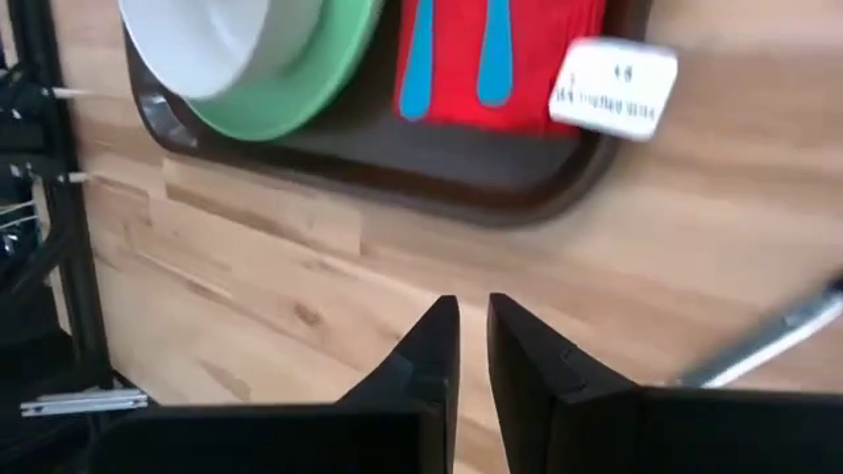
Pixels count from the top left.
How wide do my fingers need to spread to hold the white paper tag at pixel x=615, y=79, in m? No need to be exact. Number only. 0.05
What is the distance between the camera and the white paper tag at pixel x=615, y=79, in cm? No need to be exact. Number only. 19
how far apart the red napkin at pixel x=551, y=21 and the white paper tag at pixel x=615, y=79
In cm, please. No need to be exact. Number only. 5
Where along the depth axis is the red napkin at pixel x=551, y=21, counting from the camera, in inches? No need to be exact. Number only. 8
